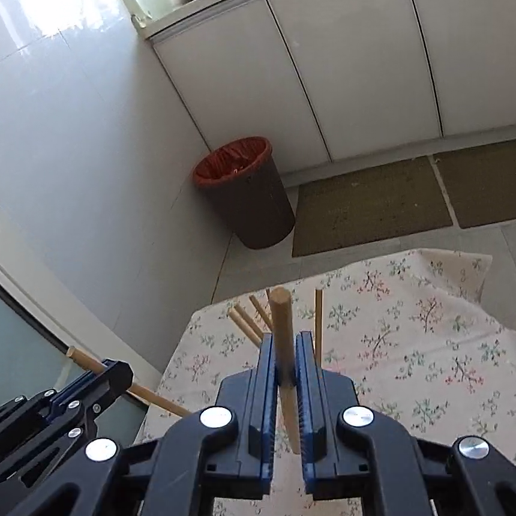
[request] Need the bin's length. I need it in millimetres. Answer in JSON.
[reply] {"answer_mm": 370}
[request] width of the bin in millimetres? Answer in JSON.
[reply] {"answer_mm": 223}
